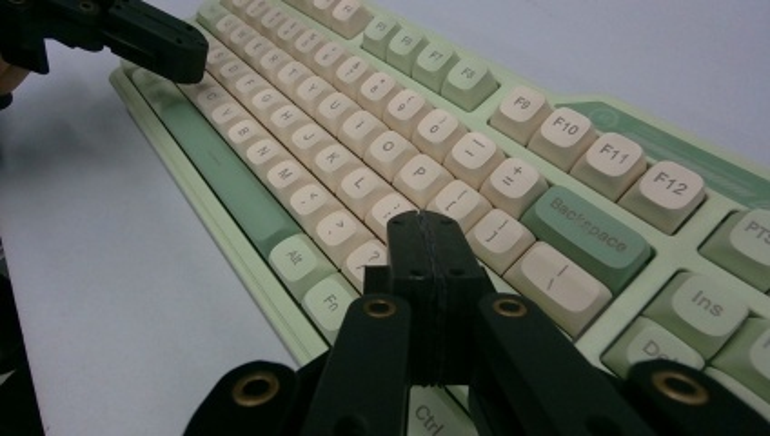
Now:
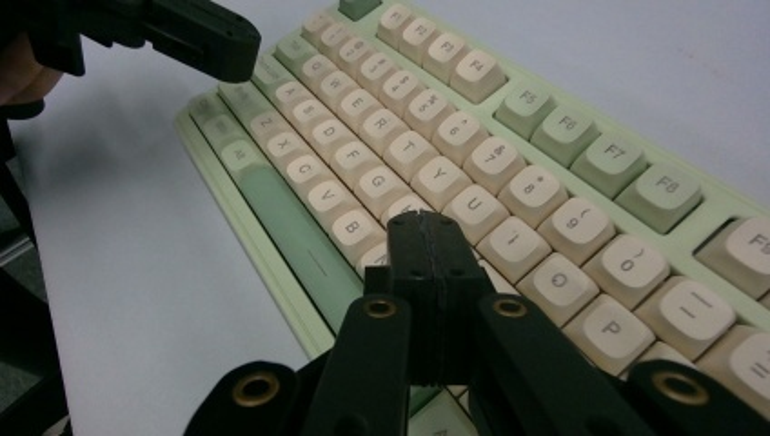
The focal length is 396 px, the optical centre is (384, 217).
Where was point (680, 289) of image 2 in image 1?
[465, 138]
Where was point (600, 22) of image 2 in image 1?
out of view
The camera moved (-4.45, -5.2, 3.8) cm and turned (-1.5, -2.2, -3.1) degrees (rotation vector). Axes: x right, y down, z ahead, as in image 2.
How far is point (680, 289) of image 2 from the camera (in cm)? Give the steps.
In image 1: (465, 138)
Lens distortion: small
Corrected for the turn = (465, 138) rotated by (1.5, 2.2, 3.1) degrees = (486, 131)
Parallax in x = 486 - 680 = -194 px
Pixels from centre = 486 - 384 = 102 px
Depth = (focal length · move right - pixels from centre · move ahead) / parallax = (396 · (-4.45) - 102 · 3.8) / (-194) = (-1762.2 - 387.6) / (-194) = -2149.8 / (-194) = 11.1 cm
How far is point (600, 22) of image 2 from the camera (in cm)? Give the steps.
In image 1: out of view, so can't triangulate
Estimated depth ≈ 22.3 cm
